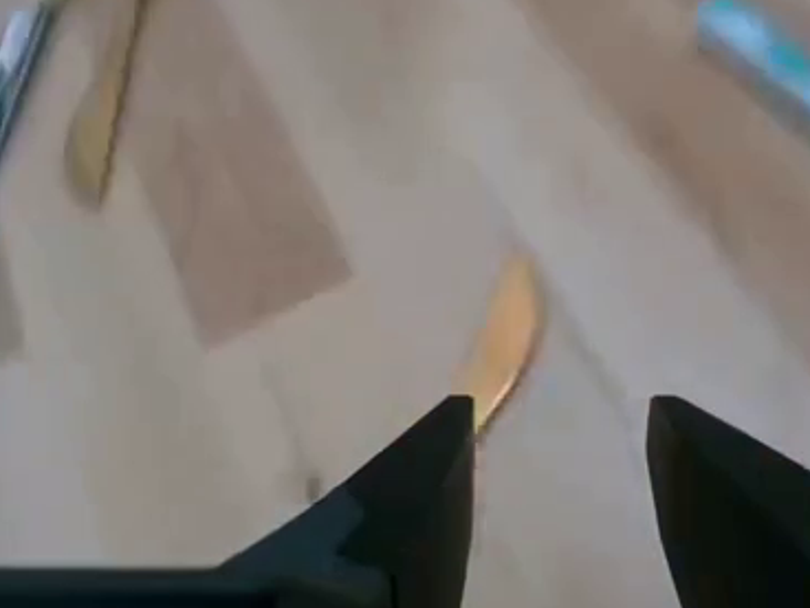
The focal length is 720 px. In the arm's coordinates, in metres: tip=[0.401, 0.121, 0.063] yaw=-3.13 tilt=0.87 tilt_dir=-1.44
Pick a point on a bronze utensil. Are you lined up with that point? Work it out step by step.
Bronze utensil: pixel (498, 338)
Going straight down, the gripper lands at: (581, 529)
Offset right in the image: about -0.020 m
Offset up in the image: about 0.052 m
Image right, in the arm's axes = (cos(yaw), sin(yaw)) = (cos(-3.13), sin(-3.13)) = (-1.000, -0.012)
Image up, in the arm's axes = (-sin(yaw), cos(yaw)) = (0.012, -1.000)
Move = offset right * image right + offset up * image up = -0.020 * (-1.000, -0.012) + 0.052 * (0.012, -1.000) = (0.021, -0.052) m
Goal = tip + move = (0.401, 0.121) + (0.021, -0.052) = (0.422, 0.069) m
Length of the move = sqrt(0.021^2 + (-0.052)^2) = 0.056 m
Lined up (within 0.02 m)? 0.056 >= 0.02, so no
